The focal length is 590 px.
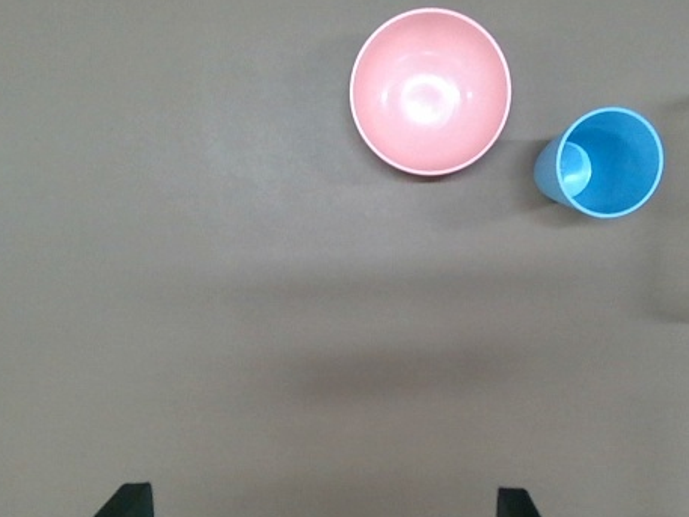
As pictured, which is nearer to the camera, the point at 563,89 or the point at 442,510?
the point at 563,89

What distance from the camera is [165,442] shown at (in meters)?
0.58

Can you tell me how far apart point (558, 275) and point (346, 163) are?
0.23m

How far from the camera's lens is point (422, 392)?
0.57m

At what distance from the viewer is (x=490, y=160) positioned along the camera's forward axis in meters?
0.55

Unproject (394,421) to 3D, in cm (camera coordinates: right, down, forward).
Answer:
(4.9, 16.2, 57.0)

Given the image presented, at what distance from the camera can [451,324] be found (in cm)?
56.1

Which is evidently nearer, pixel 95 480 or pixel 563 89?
pixel 563 89

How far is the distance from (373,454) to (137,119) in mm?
391

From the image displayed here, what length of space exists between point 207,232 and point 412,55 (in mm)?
247

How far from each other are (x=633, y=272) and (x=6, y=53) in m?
0.62

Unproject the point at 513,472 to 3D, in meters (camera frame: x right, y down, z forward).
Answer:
(0.171, 0.216, 0.572)

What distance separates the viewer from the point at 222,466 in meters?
0.58

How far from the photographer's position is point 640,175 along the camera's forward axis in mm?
464

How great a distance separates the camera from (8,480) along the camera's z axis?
23.02 inches

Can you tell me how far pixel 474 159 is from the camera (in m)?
0.49

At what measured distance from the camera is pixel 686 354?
1.830ft

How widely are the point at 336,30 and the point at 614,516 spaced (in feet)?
1.81

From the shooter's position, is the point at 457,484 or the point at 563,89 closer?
the point at 563,89

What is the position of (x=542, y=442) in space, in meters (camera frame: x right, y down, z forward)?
(0.198, 0.185, 0.569)

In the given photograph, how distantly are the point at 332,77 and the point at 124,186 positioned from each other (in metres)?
0.22
